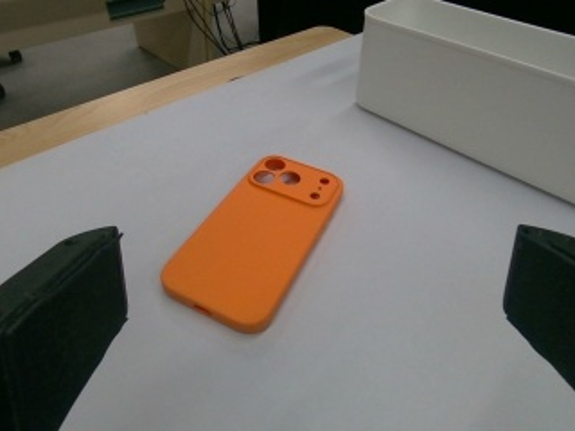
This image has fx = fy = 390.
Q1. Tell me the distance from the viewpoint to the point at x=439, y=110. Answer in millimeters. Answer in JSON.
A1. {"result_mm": 357}

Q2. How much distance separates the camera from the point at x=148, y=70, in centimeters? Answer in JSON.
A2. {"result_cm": 176.6}

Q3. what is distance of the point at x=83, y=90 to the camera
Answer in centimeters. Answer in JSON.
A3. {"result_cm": 160.9}

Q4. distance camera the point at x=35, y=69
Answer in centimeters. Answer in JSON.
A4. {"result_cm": 171.8}

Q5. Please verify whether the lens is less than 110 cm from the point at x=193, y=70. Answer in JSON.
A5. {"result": true}

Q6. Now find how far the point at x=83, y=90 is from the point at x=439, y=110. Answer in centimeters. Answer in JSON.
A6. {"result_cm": 165.9}

